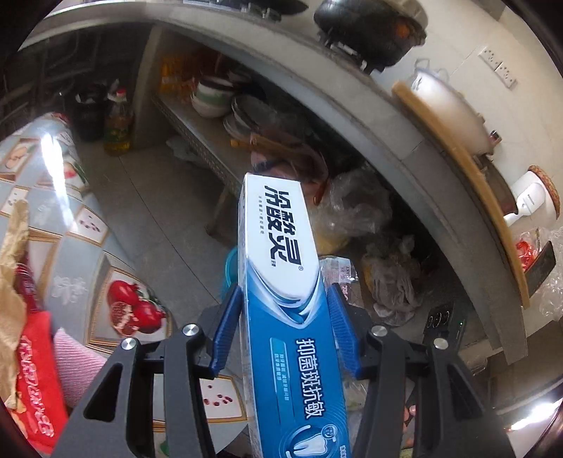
Q1. Okay, the spot at 465,268 versus the spot at 218,266: which one's closer to the camera?
A1. the spot at 465,268

Q2. The spot at 209,66 — depth? No need to be exact.
A2. 0.73 m

Q3. What depth would a depth sensor at the camera report for the spot at 124,168? No need to be exact.
A3. 0.79 m

Q4. Where along the depth axis is the spot at 309,271, counting from the camera? No need to be exact.
A4. 0.12 m

Q5. Can you tell me which is farther away, the spot at 120,171 or the spot at 400,231?
A5. the spot at 120,171

